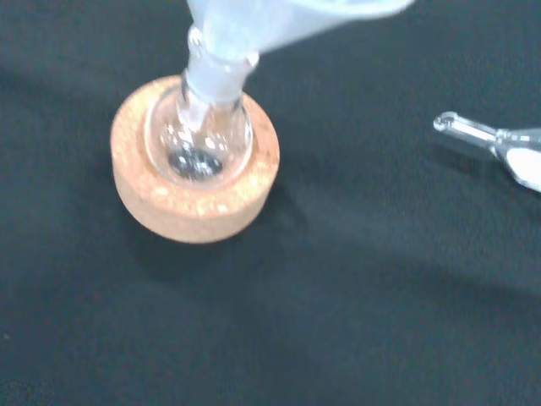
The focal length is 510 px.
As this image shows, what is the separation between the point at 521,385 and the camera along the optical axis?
0.839ft

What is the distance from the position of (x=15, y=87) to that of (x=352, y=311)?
0.206m

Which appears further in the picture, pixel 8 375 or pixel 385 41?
pixel 385 41

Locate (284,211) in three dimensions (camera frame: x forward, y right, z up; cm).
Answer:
(27.1, 0.6, -0.4)

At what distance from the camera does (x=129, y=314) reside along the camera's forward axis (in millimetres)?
229

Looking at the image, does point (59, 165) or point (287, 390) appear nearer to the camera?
point (287, 390)

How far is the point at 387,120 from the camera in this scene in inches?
12.47

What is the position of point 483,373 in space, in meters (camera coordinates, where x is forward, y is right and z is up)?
(0.254, 0.103, -0.083)

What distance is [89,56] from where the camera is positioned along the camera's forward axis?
0.288 meters

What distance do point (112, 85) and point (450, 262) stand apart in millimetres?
206

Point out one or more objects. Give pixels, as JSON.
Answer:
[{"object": "cork ring", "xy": [193, 197]}, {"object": "glass round-bottom flask", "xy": [200, 138]}]

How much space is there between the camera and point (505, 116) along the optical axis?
342 mm

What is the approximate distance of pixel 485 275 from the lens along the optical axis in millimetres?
281

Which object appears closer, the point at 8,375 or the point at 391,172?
the point at 8,375

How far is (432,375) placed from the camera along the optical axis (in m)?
0.248

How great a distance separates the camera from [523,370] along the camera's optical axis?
260mm

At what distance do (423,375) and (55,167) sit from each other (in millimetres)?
203

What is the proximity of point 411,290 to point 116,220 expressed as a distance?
15.1 centimetres
